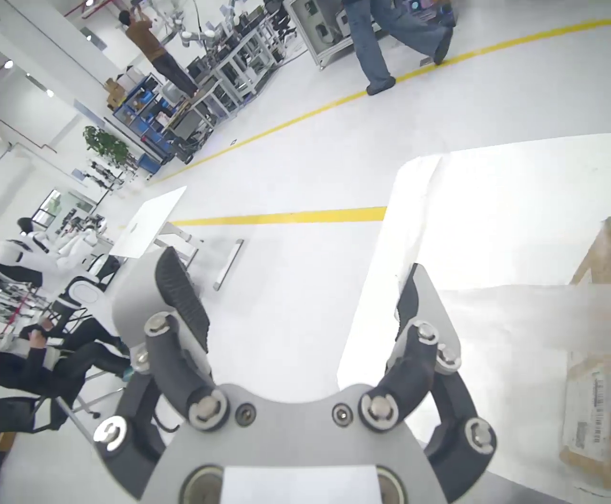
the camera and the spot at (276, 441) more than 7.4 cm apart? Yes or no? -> no
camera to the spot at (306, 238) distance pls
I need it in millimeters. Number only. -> 1511
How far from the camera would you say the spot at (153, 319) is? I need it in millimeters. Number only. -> 82
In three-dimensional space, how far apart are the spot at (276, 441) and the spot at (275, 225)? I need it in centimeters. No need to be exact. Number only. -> 174
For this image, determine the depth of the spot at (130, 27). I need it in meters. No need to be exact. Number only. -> 3.28
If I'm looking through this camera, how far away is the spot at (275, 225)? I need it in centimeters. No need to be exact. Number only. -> 177
